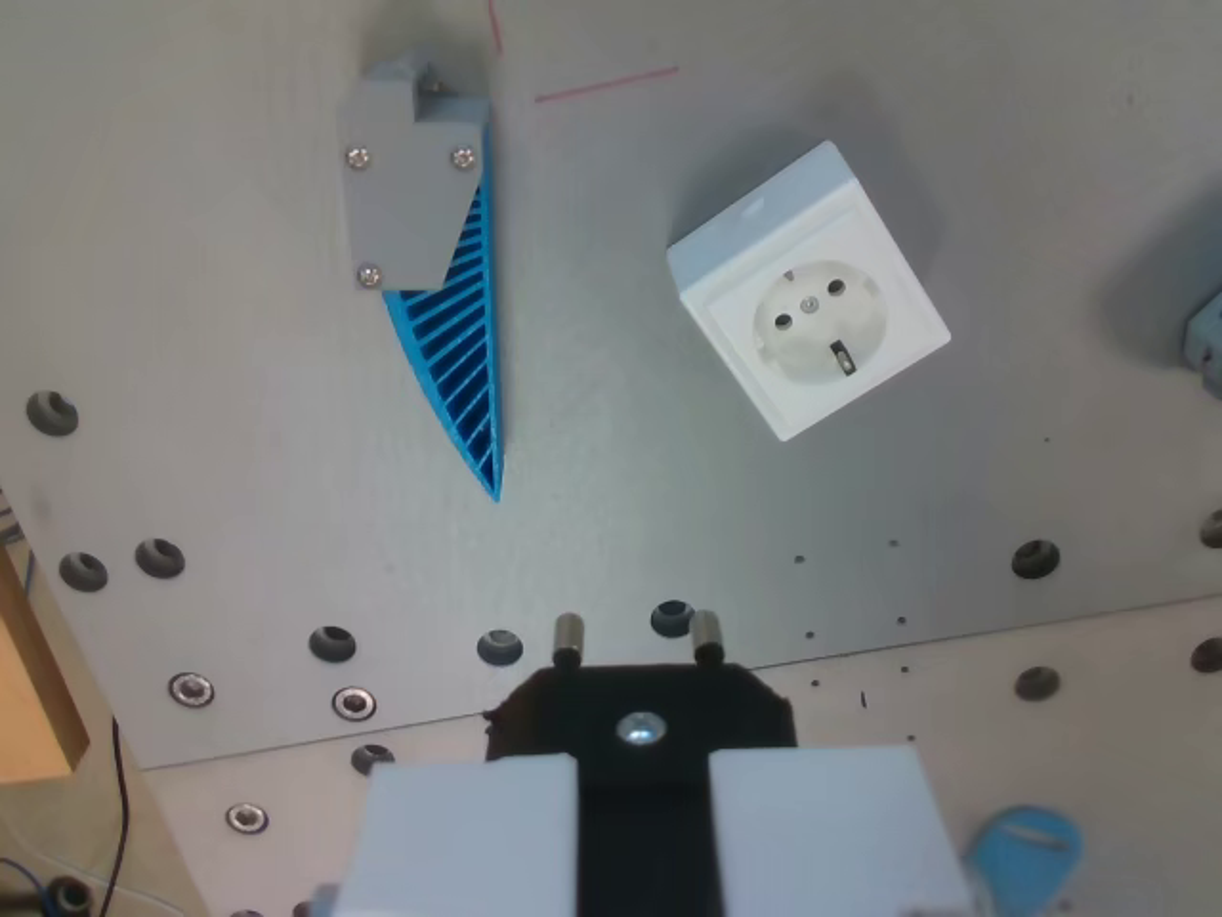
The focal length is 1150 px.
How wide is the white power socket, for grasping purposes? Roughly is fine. Approximately 6 cm.
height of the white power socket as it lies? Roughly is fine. Approximately 5 cm.
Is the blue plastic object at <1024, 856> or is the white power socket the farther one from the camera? The blue plastic object.
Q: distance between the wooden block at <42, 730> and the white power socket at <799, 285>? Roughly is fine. Approximately 36 cm.
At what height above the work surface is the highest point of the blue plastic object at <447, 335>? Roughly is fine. Approximately 3 cm.
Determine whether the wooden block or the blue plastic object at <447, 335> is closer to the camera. The blue plastic object.
